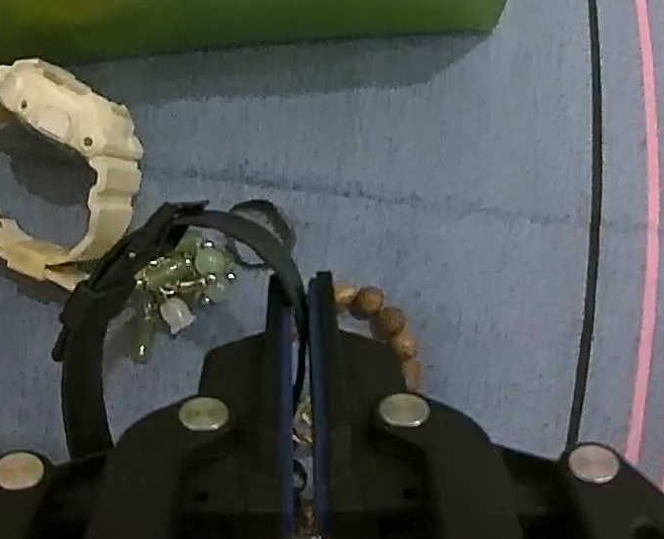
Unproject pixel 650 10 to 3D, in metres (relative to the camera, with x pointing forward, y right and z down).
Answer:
(0.183, 0.117, -0.087)

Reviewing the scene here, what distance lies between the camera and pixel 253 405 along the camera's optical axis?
9.0 cm

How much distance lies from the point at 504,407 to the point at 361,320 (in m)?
0.049

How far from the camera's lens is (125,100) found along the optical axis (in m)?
0.187

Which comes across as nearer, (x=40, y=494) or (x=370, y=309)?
(x=40, y=494)

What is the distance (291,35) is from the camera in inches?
7.10

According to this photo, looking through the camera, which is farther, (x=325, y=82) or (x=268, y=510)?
(x=325, y=82)

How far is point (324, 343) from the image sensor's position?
103 mm

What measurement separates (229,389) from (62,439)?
110mm

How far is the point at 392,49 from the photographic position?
0.185 m

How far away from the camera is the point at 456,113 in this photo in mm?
181

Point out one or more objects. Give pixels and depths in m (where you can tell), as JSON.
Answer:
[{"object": "black watch strap", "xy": [104, 306], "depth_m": 0.117}, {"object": "wooden bead bracelet", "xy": [392, 316]}, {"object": "cream watch", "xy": [46, 178], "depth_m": 0.184}]

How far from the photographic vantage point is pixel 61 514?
7.0 centimetres

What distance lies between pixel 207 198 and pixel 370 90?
0.061 m

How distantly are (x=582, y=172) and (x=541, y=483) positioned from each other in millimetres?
125

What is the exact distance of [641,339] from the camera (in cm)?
16.9

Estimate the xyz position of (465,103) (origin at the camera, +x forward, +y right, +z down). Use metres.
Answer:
(0.182, 0.042, -0.051)
